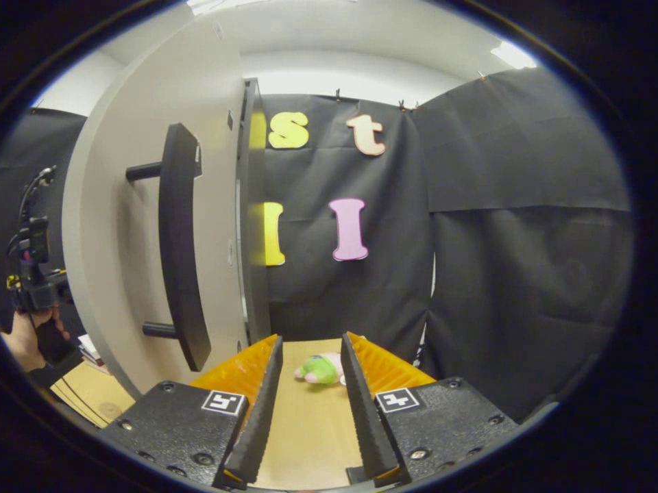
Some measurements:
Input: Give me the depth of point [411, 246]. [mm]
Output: 1017 millimetres
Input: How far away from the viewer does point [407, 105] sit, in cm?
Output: 98.8 centimetres
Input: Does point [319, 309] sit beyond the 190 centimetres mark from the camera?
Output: no
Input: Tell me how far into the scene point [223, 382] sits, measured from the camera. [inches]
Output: 3.0 inches
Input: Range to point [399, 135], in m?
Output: 0.996 metres
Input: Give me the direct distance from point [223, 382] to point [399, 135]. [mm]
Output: 1262 millimetres
